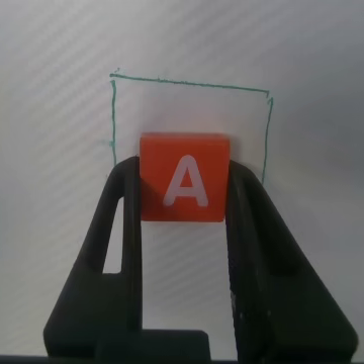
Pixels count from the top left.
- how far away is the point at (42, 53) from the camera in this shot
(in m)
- 0.113 m
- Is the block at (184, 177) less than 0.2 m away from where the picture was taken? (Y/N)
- Y
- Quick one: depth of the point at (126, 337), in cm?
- 6.2 cm
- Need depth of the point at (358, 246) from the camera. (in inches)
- 5.4 in
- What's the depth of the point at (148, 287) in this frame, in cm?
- 14.8 cm
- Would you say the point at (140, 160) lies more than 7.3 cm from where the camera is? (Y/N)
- Y
